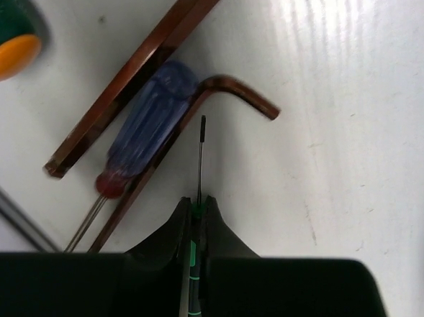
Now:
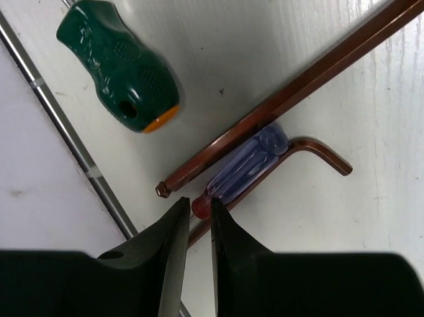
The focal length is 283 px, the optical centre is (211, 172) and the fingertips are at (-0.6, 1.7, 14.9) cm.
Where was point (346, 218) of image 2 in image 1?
[282, 174]
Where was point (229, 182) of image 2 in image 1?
[134, 147]
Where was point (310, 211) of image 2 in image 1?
[240, 171]
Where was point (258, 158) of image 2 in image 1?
[163, 107]
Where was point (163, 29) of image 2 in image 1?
out of view
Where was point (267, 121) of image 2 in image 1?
[165, 54]
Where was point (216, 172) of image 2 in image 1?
[115, 135]
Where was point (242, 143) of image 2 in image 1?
[140, 89]
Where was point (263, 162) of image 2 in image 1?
[170, 112]
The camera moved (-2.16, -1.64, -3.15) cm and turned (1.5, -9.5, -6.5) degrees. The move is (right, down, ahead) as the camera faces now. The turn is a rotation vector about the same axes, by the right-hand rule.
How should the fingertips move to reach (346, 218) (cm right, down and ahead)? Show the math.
Match in image 1: (282, 174)
Lens distortion: small
Corrected for the turn = (282, 174) rotated by (-1.5, 9.5, 6.5) degrees = (333, 193)
Shift in y = 193 - 218 = -25 px
Pixels from centre = 193 - 172 = 21 px
Depth = (focal length * move down - pixels from centre * move ahead) / shift = (283 * (-1.64) - 21 * (-3.15)) / (-25) = (-464.12 - (-66.15)) / (-25) = -397.97 / (-25) = 15.9 cm
Right of the camera = (x - centre x) * depth / focal length = (346 - 211) * 15.9 / 283 = 7.6 cm
Down from the camera = (y - centre y) * depth / focal length = (218 - 172) * 15.9 / 283 = 2.6 cm
From the fingertips = (right, down, depth) - fingertips = (7.6, 2.6, 15.9) - (-0.6, 1.7, 14.9) = (8.2, 0.9, 1.0) cm
If I closed now, would that point be between the fingertips? no
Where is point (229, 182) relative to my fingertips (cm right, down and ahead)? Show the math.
Match in image 1: (134, 147)
Lens distortion: small
Corrected for the turn = (134, 147) rotated by (-1.5, 9.5, 6.5) degrees = (185, 149)
Shift in x = 185 - 229 = -44 px
Pixels from centre = 185 - 211 = -26 px
Depth = (focal length * move right - pixels from centre * move ahead) / shift = (283 * (-2.16) - (-26) * (-3.15)) / (-44) = (-611.28 - 81.9) / (-44) = -693.18 / (-44) = 15.8 cm
Right of the camera = (x - centre x) * depth / focal length = (229 - 211) * 15.8 / 283 = 1.0 cm
Down from the camera = (y - centre y) * depth / focal length = (182 - 172) * 15.8 / 283 = 0.6 cm
From the fingertips = (right, down, depth) - fingertips = (1.0, 0.6, 15.8) - (-0.6, 1.7, 14.9) = (1.6, -1.1, 0.9) cm
If I closed now, would that point be between the fingertips? maybe
